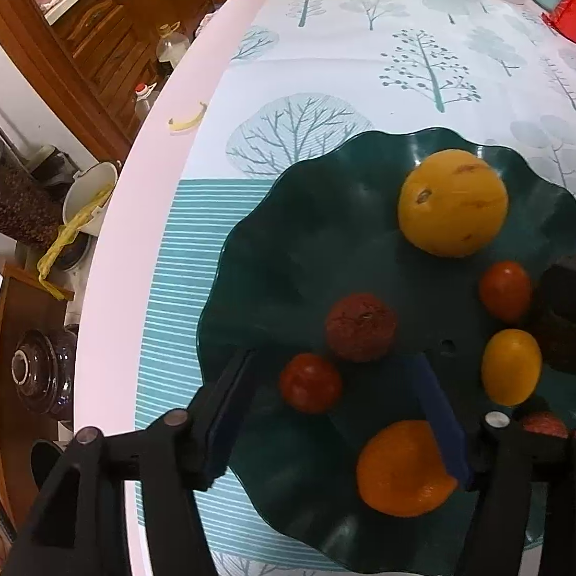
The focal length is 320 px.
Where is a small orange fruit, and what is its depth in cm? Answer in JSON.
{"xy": [402, 475], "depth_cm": 10.5}
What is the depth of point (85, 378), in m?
0.153
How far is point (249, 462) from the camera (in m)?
0.122
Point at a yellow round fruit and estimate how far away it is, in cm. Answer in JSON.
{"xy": [454, 199], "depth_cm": 12.7}
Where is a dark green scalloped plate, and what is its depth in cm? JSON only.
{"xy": [324, 237], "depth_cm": 16.4}
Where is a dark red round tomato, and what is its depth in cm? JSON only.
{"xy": [309, 381], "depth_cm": 12.9}
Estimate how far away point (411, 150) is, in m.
0.168
